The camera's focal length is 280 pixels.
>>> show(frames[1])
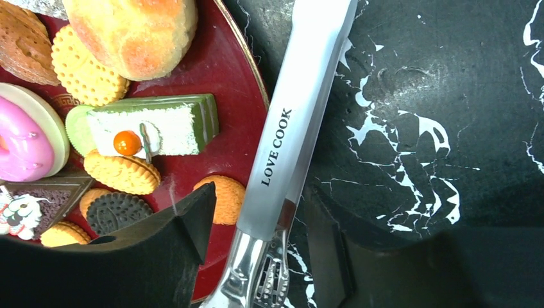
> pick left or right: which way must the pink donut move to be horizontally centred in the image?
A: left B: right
B
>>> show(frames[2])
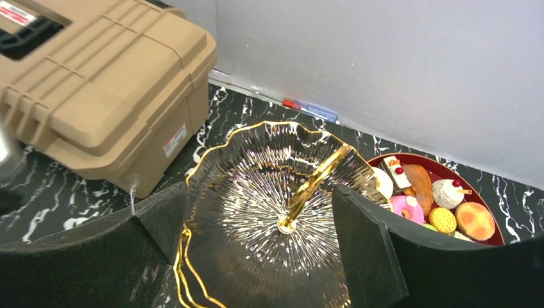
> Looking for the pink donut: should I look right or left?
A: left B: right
B
